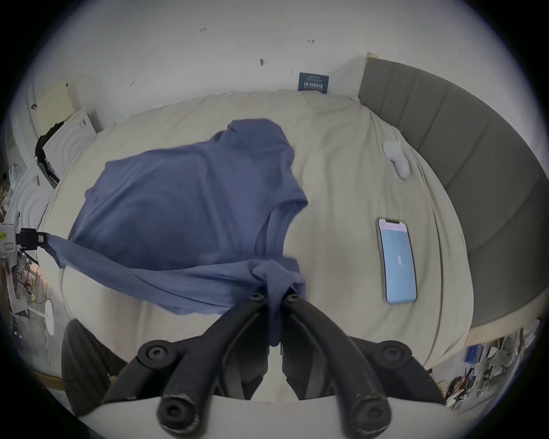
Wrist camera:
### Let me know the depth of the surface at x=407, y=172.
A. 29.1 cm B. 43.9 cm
A

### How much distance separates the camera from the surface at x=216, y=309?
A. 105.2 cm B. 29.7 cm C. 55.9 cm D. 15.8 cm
D

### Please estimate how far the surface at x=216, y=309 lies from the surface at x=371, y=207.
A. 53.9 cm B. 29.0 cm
B

